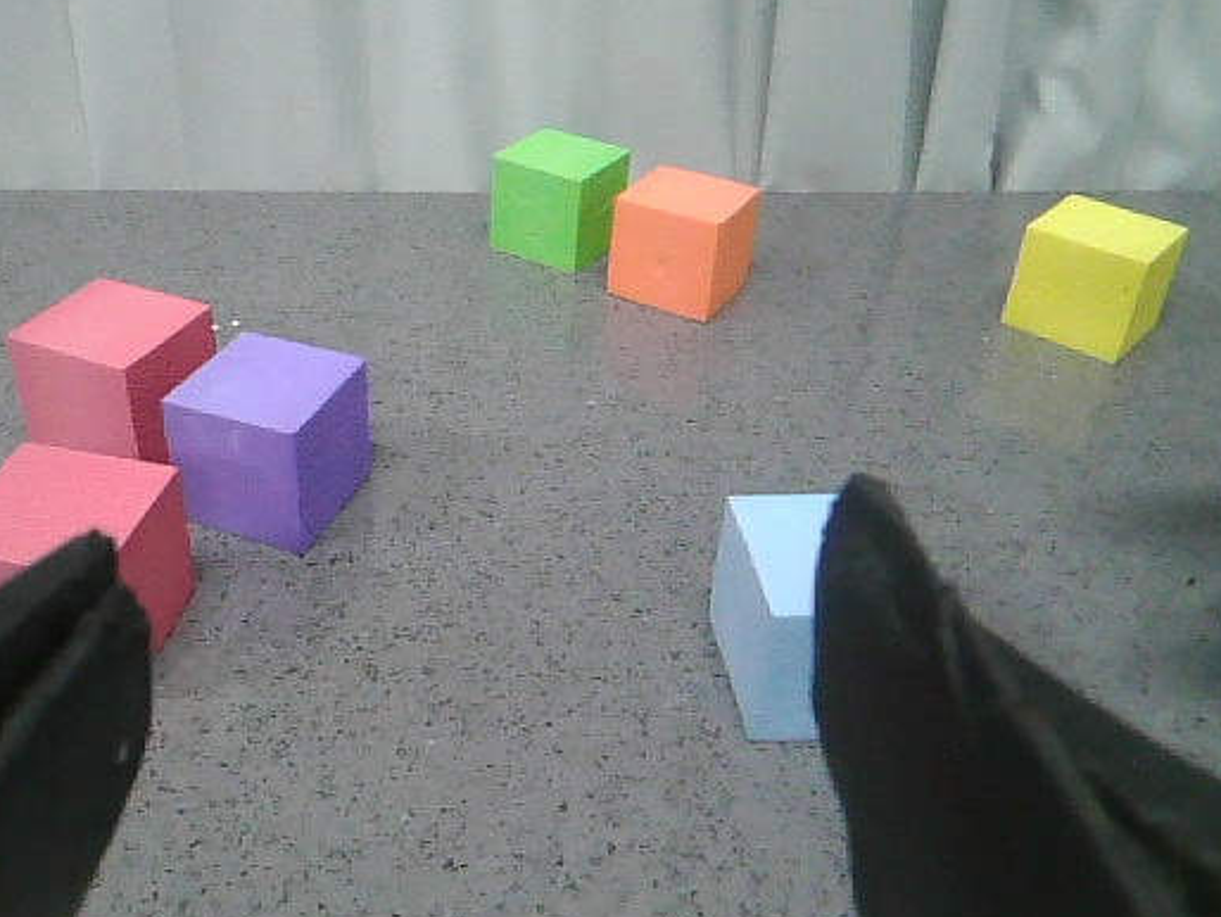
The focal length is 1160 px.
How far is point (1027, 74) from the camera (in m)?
0.777
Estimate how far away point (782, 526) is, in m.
0.402
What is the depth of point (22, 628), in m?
0.086
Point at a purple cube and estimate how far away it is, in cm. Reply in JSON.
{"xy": [271, 447], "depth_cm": 44.5}
